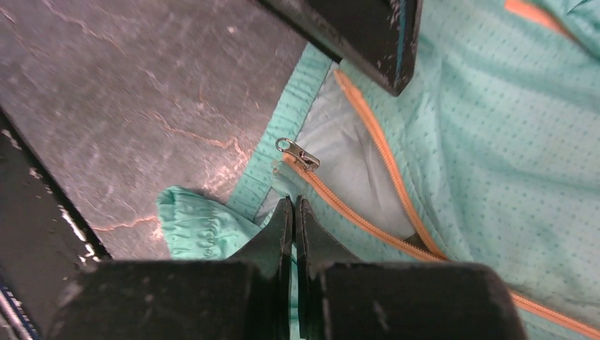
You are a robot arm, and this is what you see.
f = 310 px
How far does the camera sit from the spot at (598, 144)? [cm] I'd estimate 18 cm.
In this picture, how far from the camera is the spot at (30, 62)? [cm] It's 22 cm away.
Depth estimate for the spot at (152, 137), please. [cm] Close to 21 cm.
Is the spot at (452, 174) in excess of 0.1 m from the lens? yes
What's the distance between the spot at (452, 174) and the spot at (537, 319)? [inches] Straight line: 4 in.
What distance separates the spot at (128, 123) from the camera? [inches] Roughly 8 in.
